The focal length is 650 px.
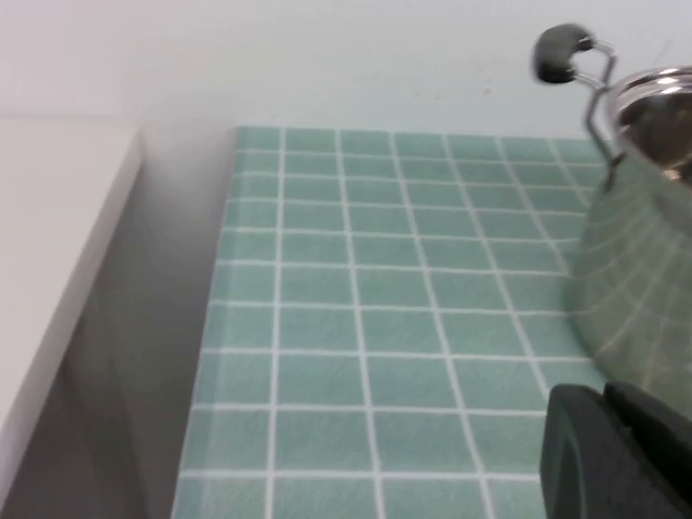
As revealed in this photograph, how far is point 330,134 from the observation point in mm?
595

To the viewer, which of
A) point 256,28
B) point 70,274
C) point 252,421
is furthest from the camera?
point 256,28

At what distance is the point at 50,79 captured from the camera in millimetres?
561

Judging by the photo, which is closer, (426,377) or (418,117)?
(426,377)

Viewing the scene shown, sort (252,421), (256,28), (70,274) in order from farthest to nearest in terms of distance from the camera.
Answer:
(256,28) → (70,274) → (252,421)

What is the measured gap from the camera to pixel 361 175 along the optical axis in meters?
0.54

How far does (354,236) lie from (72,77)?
0.29 metres

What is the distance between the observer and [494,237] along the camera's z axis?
1.560 ft

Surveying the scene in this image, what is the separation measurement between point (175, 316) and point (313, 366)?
412 millimetres

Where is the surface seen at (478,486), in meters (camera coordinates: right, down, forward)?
(0.063, 0.101, 0.303)

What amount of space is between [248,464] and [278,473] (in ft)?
0.05

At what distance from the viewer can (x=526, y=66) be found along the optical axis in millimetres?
579

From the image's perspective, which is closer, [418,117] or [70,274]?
[70,274]

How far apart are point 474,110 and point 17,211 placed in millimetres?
392

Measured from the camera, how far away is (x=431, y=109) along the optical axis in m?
0.60

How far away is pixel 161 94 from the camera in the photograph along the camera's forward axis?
0.57m

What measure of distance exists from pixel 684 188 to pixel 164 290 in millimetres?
549

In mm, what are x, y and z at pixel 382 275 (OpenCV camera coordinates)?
(27, 5, 432)

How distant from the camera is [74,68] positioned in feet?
1.82

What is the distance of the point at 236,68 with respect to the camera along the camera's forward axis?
1.853ft

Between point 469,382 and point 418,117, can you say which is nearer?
point 469,382

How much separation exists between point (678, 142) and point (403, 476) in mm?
294

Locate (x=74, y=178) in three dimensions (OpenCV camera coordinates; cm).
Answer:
(-21.3, -7.1, 52.3)
